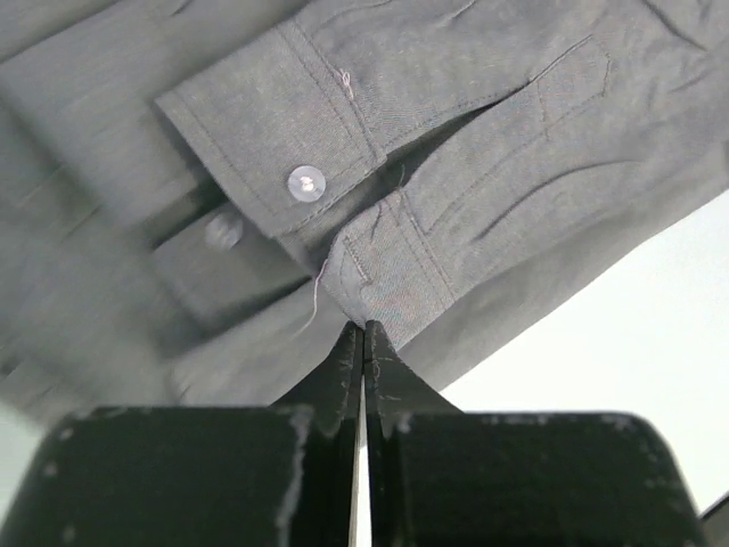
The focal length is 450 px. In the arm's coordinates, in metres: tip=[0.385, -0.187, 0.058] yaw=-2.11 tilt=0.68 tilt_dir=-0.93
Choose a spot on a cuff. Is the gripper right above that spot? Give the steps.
Cuff: pixel (275, 149)
Going straight down, the gripper lands at: (354, 311)
Error right in the picture ≈ -0.023 m
Error up in the picture ≈ 0.056 m
Picture right, in the arm's axes = (cos(yaw), sin(yaw)) = (cos(-2.11), sin(-2.11)) = (-0.513, -0.858)
Picture up, in the arm's axes = (-sin(yaw), cos(yaw)) = (0.858, -0.513)
Move = error right × picture right + error up × picture up = -0.023 × (-0.513, -0.858) + 0.056 × (0.858, -0.513) = (0.060, -0.009) m
New position = tip + move = (0.385, -0.187) + (0.060, -0.009) = (0.445, -0.196) m
Length of the move = √(0.060² + (-0.009)²) = 0.061 m
Lined up (within 0.02 m)? 0.061 ≥ 0.02, so no
